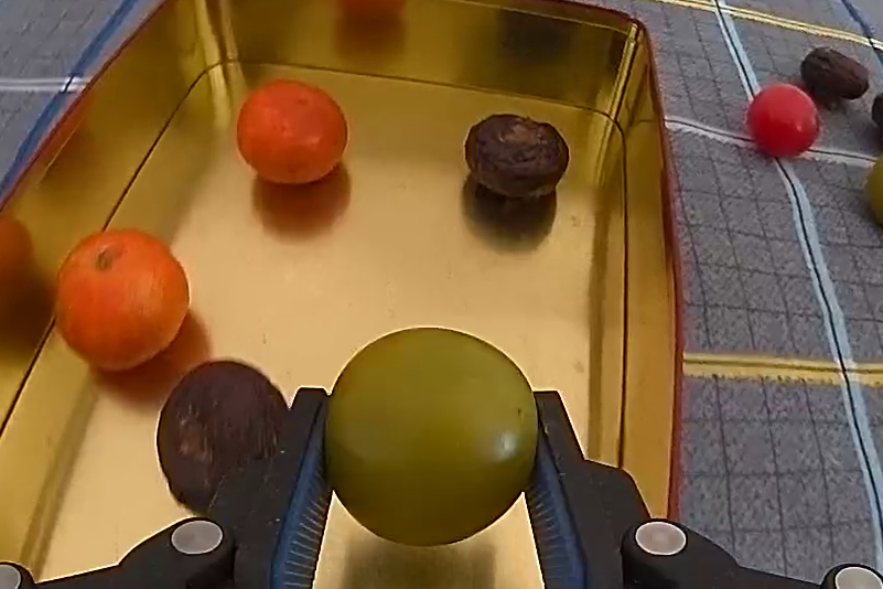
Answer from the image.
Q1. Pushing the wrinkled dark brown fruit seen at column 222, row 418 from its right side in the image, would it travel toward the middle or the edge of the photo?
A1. the edge

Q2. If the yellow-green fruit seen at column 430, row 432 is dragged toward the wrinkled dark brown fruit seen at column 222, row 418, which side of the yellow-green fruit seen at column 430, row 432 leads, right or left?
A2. left

